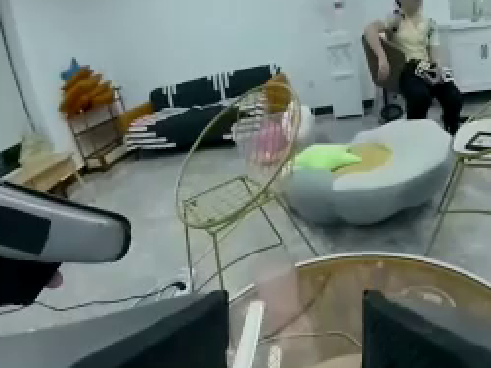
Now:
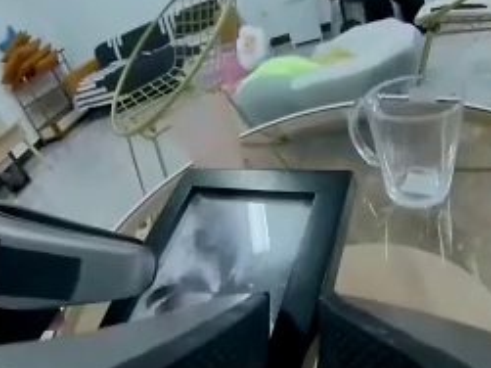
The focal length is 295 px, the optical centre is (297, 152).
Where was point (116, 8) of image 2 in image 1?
[174, 60]
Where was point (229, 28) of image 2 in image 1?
[278, 99]
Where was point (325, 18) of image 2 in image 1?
[368, 96]
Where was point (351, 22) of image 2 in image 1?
[392, 107]
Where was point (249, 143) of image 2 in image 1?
[300, 274]
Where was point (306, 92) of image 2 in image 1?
[344, 195]
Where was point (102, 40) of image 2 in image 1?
[158, 86]
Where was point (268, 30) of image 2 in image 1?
[314, 103]
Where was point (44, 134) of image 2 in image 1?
[90, 162]
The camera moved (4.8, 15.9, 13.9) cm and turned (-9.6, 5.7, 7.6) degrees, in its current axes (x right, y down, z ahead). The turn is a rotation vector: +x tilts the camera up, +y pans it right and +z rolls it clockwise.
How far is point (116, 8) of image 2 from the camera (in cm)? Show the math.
Match in image 1: (174, 60)
Lens distortion: too large to triangulate
Depth by eye ≈ 254.4 cm
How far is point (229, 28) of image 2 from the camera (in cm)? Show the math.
Match in image 1: (278, 99)
Lens distortion: too large to triangulate
Depth by eye ≈ 243.9 cm
